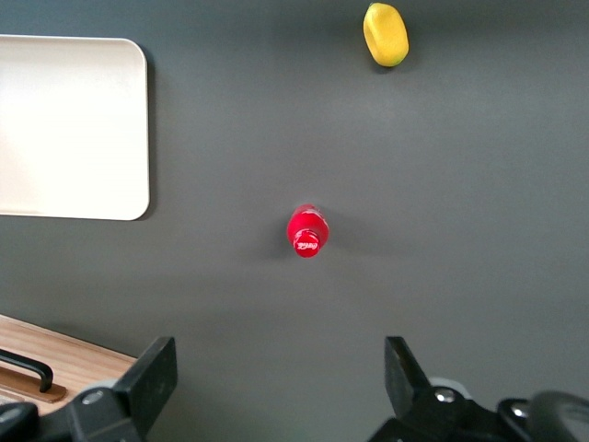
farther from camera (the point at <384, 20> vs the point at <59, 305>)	point at <59, 305>
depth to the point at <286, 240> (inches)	22
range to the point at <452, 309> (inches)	22
